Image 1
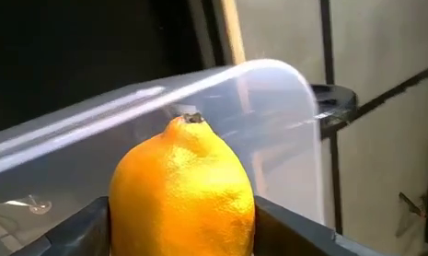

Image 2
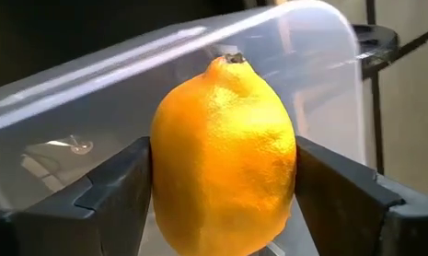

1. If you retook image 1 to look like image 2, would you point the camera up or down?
down
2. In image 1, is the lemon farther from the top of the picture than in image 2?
yes
